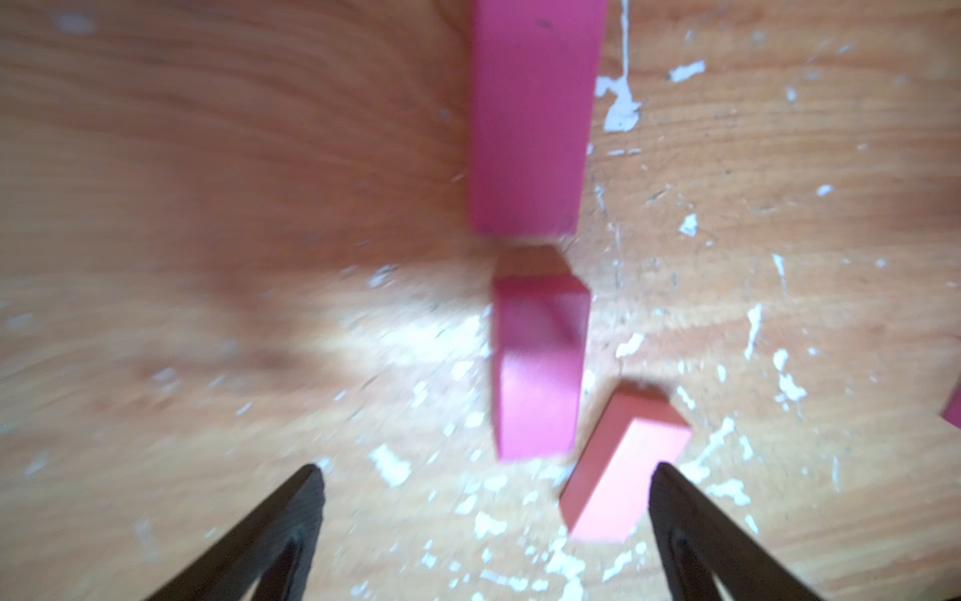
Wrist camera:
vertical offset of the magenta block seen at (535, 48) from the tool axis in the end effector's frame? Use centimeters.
up by 9.9
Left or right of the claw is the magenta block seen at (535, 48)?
right
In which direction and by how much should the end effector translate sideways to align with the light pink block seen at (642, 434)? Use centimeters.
right by 5.8
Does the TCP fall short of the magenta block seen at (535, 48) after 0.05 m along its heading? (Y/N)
N
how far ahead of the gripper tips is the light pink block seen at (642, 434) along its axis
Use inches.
1.0
